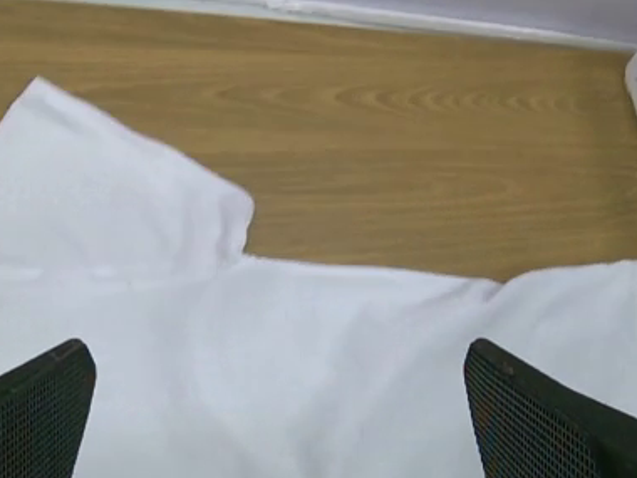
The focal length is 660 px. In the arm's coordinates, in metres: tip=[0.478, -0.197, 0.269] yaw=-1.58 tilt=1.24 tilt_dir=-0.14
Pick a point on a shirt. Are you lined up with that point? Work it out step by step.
Shirt: pixel (267, 418)
Where the gripper would land, going straight down: (128, 446)
Offset right in the picture ≈ 0.082 m
Offset up in the picture ≈ 0.020 m
Picture right, in the arm's axes = (cos(yaw), sin(yaw)) = (cos(-1.58), sin(-1.58)) = (-0.009, -1.000)
Picture up, in the arm's axes = (-sin(yaw), cos(yaw)) = (1.000, -0.009)
Move = offset right · picture right + offset up · picture up = 0.082 · (-0.009, -1.000) + 0.020 · (1.000, -0.009) = (0.019, -0.082) m
Target = tip + move = (0.478, -0.197) + (0.019, -0.082) = (0.497, -0.279) m
Length of the move = √(0.019² + (-0.082)²) = 0.084 m
Lined up (within 0.02 m)? 0.084 ≥ 0.02, so no
